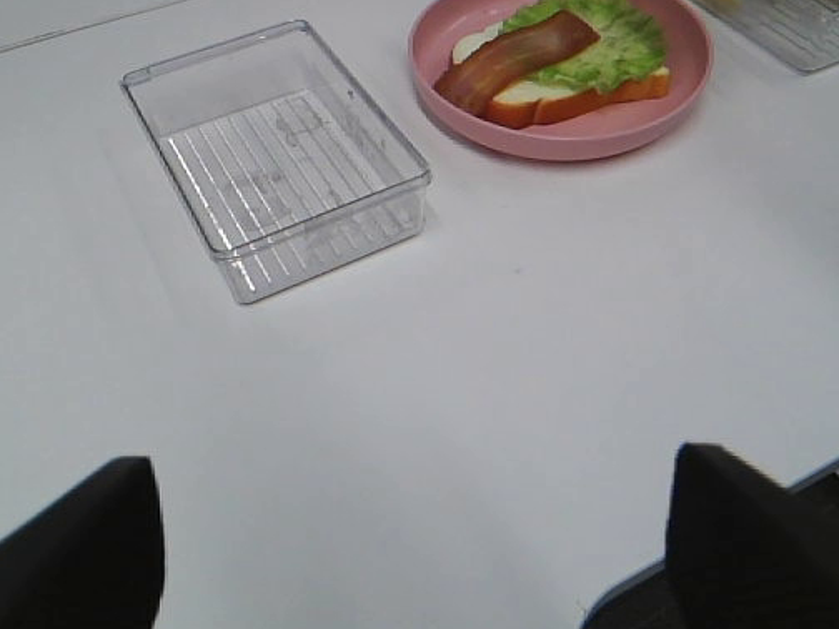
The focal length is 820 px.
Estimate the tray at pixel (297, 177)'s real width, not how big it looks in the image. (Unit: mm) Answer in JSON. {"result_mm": 136}
